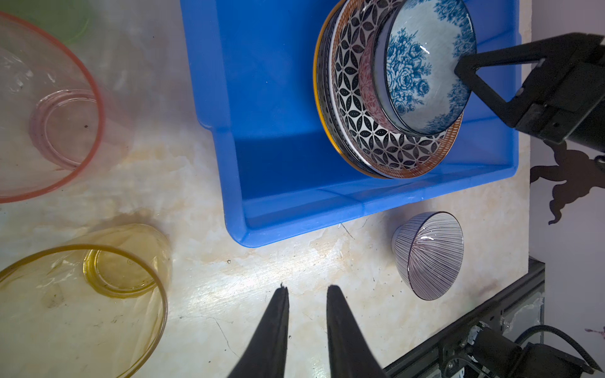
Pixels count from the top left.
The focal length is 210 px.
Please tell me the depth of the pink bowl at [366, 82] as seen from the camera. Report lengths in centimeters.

19.9

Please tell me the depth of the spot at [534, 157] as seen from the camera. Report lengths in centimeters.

54.0

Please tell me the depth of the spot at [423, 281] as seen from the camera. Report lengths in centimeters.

31.4

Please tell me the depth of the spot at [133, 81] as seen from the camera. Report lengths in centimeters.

18.8

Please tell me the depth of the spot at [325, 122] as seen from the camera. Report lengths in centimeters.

22.0

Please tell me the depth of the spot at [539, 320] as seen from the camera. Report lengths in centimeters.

55.6

